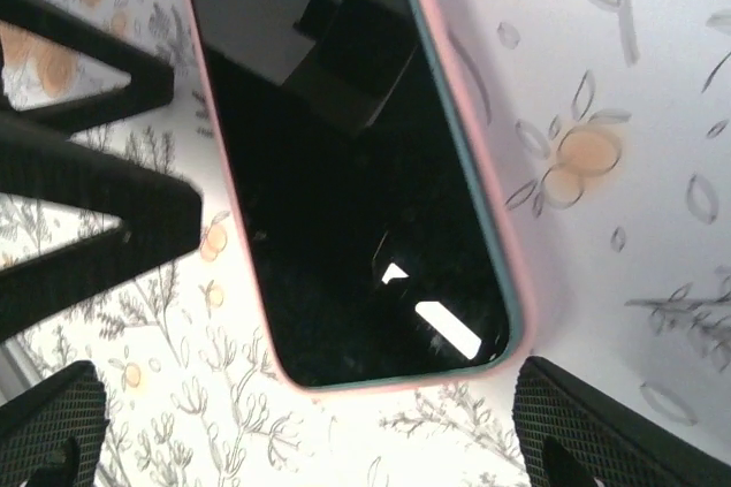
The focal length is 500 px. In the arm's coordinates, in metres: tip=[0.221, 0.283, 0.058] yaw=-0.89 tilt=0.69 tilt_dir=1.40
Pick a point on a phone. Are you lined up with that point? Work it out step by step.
Phone: at (391, 307)
Where the gripper would land if lowered vertically: (387, 351)
Error right in the picture ≈ 0.002 m
Error up in the picture ≈ 0.012 m
Picture right, in the arm's axes = (cos(yaw), sin(yaw)) = (cos(-0.89), sin(-0.89)) = (0.629, -0.777)
Picture up, in the arm's axes = (-sin(yaw), cos(yaw)) = (0.777, 0.629)
Move = error right × picture right + error up × picture up = 0.002 × (0.629, -0.777) + 0.012 × (0.777, 0.629) = (0.011, 0.006) m
Target = tip + move = (0.221, 0.283) + (0.011, 0.006) = (0.232, 0.289) m
Length of the move = √(0.011² + 0.006²) = 0.013 m
Lined up (within 0.02 m)? 0.013 < 0.02, so yes
